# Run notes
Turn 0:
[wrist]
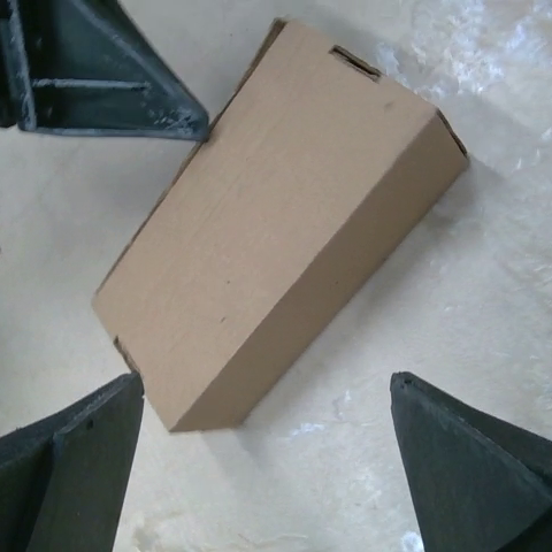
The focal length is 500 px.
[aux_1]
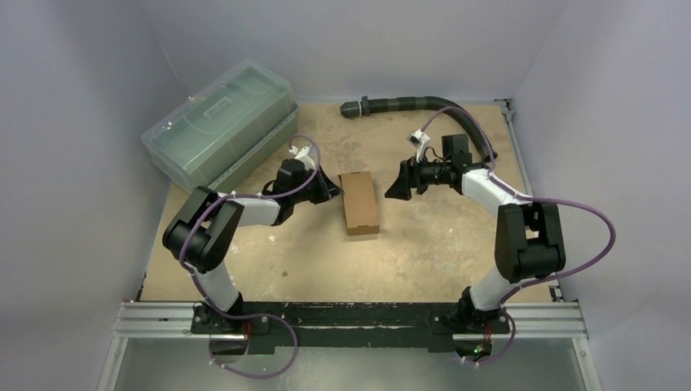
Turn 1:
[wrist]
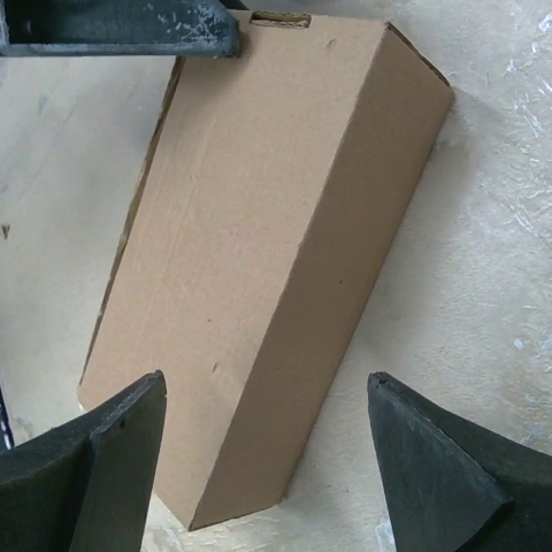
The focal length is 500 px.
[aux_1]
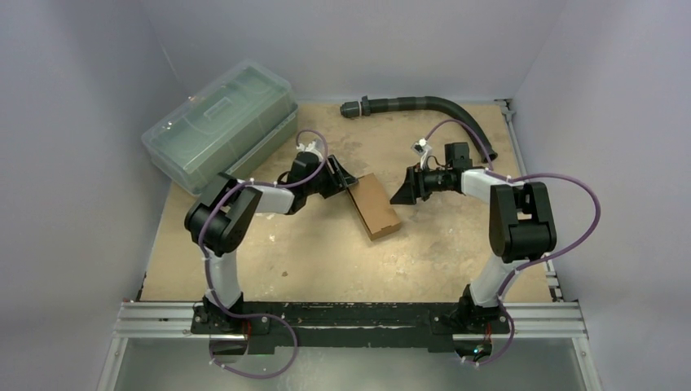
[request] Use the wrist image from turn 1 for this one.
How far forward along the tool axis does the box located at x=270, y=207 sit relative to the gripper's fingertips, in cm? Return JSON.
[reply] {"estimate_cm": 5.0}
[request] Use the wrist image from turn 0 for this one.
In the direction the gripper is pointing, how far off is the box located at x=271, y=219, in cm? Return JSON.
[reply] {"estimate_cm": 8.7}
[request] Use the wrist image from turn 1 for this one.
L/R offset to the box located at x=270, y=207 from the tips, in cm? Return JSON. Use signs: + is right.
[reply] {"right_cm": 0.1}
